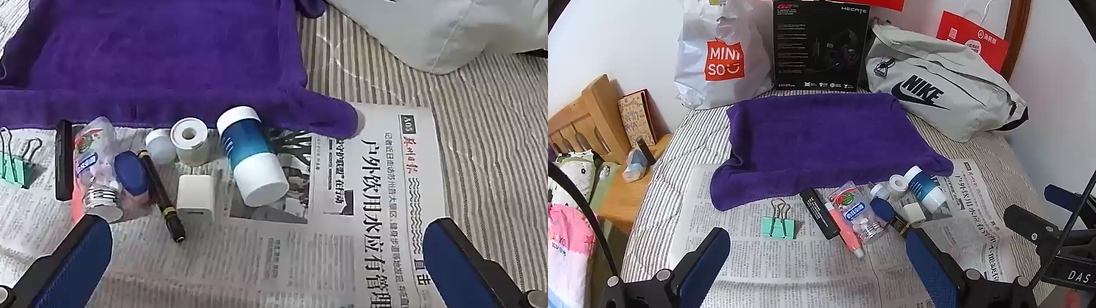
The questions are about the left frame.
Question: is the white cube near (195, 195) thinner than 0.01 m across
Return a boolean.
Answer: False

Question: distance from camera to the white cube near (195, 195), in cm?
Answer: Roughly 25.6 cm from the viewpoint.

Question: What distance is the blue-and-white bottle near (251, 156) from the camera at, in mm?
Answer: 265 mm from the camera.

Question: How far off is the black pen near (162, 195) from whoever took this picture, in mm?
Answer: Around 257 mm.

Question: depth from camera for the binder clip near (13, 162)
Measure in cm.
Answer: The binder clip near (13, 162) sits about 27.0 cm away.

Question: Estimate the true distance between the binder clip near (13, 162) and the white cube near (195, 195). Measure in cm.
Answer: That's roughly 17.8 cm.

